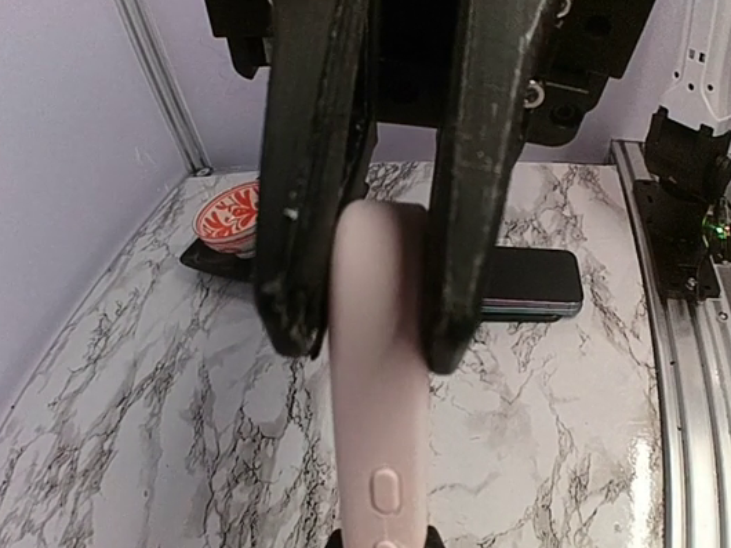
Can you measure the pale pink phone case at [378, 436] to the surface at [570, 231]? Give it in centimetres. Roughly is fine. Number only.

49

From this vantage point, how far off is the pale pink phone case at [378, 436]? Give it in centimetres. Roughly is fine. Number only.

5

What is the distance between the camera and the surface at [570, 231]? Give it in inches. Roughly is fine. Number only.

19

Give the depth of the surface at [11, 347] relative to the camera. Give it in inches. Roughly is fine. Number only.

20

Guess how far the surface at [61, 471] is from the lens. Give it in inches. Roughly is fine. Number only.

15

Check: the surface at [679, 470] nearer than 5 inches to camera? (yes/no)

no

